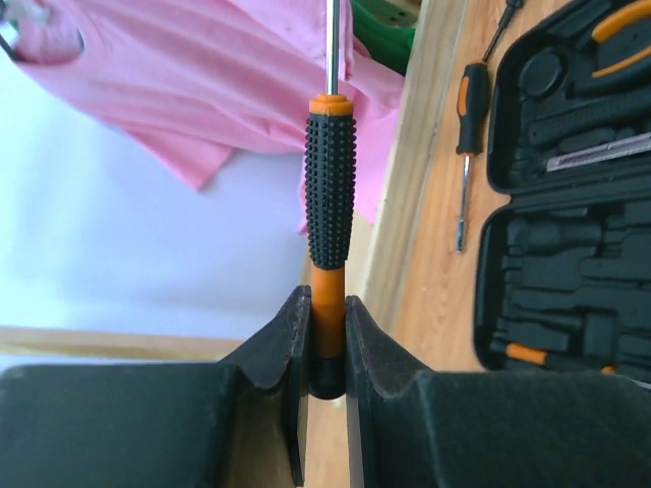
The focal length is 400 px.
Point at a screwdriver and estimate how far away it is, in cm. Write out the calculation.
Pixel: (331, 122)
Endpoints: (306, 199), (353, 199)
Apparent span = 353 - 306 = 47 px
True span ≈ 1.2 cm
Distance = focal length * true span / apparent span = 400 * 1.2 / 47 = 10.2 cm
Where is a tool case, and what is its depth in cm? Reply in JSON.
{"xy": [564, 289], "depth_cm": 28.7}
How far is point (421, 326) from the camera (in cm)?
46.3
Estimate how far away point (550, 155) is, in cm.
31.0
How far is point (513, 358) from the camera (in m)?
0.313
